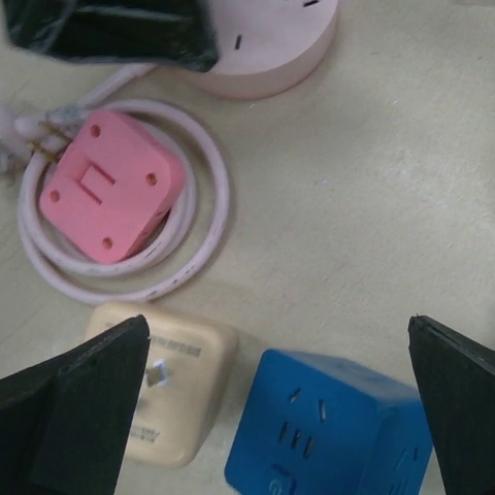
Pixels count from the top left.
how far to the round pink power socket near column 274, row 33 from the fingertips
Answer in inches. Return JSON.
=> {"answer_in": 5.8}
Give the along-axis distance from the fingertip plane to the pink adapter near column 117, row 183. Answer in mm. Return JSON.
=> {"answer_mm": 89}
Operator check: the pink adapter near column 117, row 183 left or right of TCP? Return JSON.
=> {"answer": "left"}
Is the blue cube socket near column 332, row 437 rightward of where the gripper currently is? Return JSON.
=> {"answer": true}
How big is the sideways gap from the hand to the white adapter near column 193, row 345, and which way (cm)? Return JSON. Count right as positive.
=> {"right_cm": -3.4}
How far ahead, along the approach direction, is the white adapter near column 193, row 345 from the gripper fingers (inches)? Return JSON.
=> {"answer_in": 0.4}
